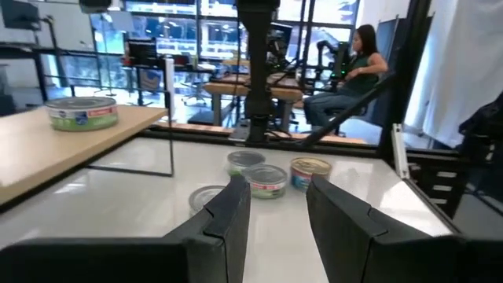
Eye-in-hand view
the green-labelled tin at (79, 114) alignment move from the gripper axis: 24 cm left, 2 cm down
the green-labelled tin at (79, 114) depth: 34 cm
